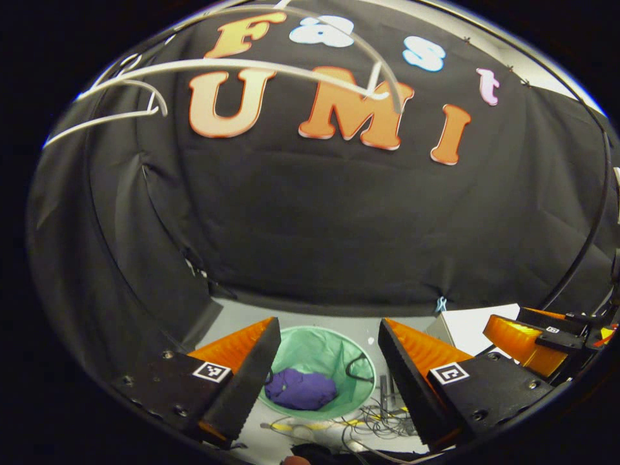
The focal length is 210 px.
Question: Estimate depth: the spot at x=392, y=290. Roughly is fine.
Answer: 1.02 metres

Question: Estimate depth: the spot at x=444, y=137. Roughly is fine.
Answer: 0.51 metres

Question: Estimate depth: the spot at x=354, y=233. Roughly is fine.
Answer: 0.84 metres

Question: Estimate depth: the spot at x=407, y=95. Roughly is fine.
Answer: 0.46 metres

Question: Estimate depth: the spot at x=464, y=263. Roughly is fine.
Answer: 0.78 metres

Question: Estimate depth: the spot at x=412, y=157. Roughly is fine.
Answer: 0.60 metres

